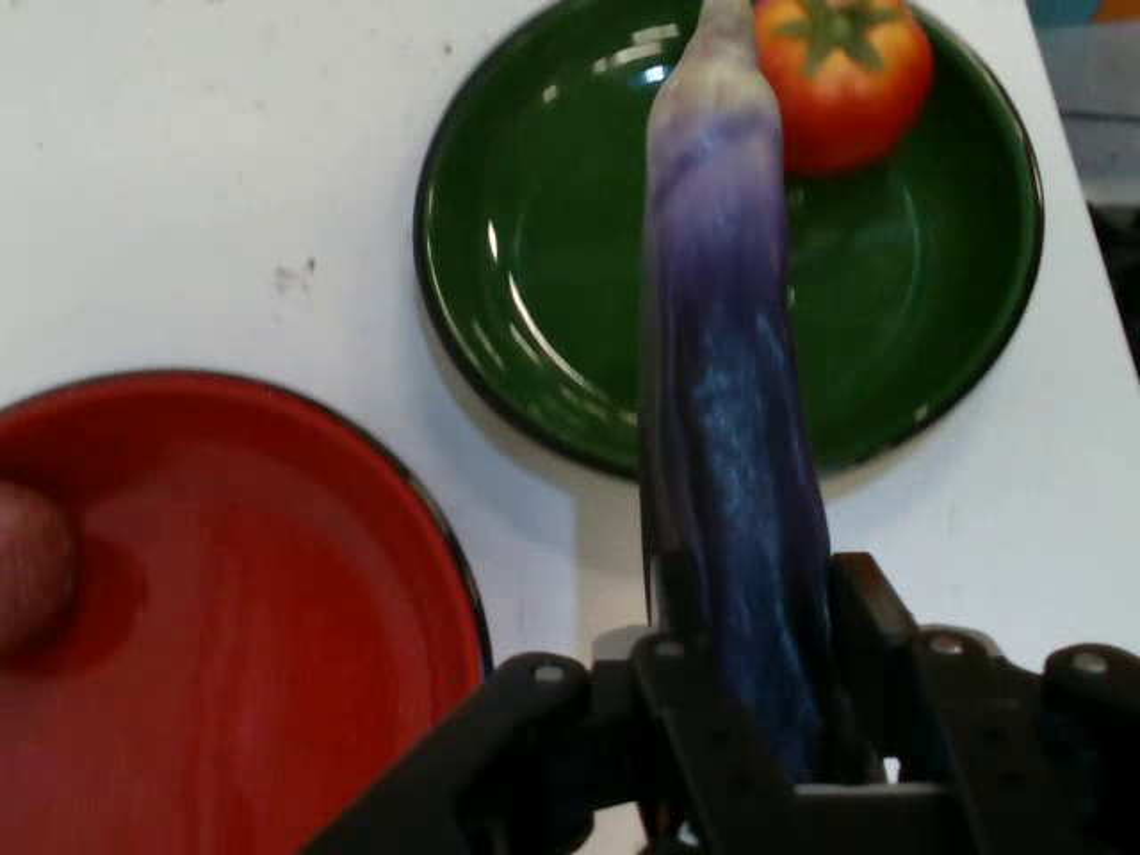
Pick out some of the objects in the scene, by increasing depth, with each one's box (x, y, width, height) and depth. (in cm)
1. brown potato: [0, 481, 78, 176]; 36.5 cm
2. red tomato: [755, 0, 178, 175]; 37.2 cm
3. red plate: [0, 372, 490, 481]; 38.5 cm
4. green plate: [415, 0, 627, 476]; 40.7 cm

